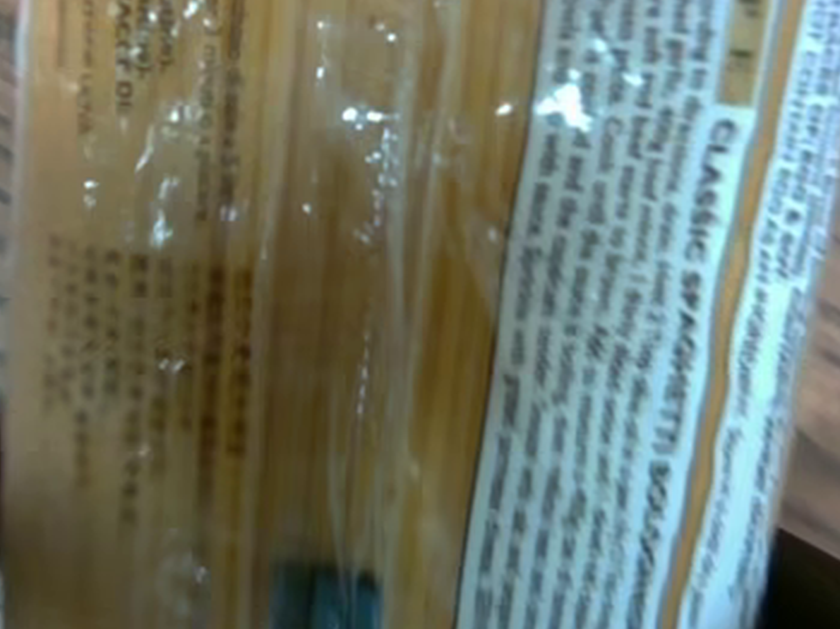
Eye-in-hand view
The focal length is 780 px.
<question>State the distance between the gripper fingertips and the tan package.</question>
<answer>0.039 m</answer>
